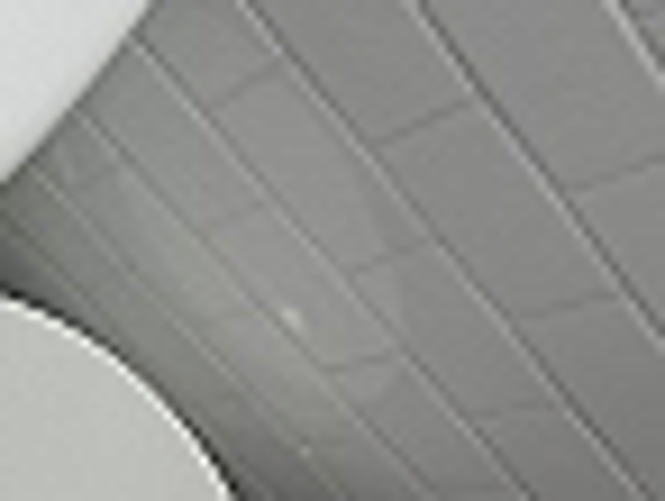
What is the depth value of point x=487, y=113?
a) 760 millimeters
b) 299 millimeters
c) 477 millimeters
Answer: c)
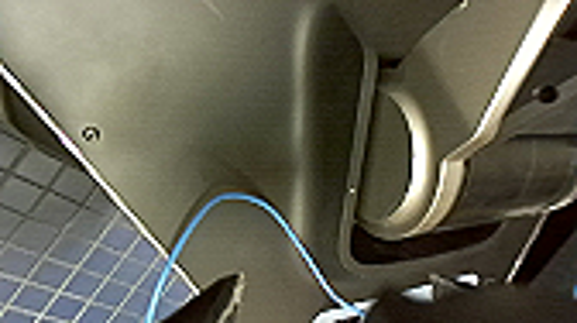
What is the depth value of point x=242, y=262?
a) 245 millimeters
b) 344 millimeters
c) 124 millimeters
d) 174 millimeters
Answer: a)
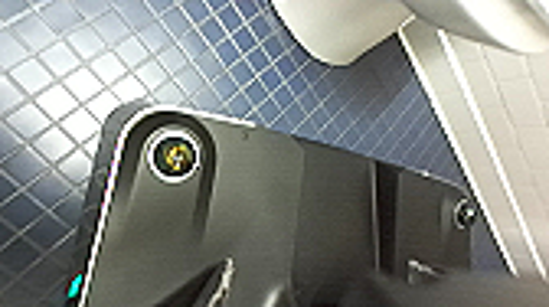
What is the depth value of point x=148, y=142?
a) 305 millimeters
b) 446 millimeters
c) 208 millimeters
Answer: a)
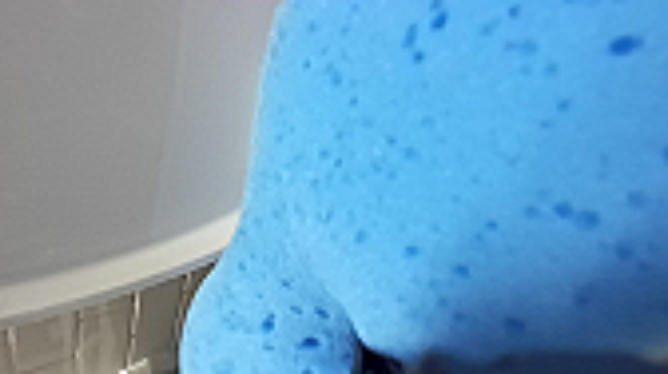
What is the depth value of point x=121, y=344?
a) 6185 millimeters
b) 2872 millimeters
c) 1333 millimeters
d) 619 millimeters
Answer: d)
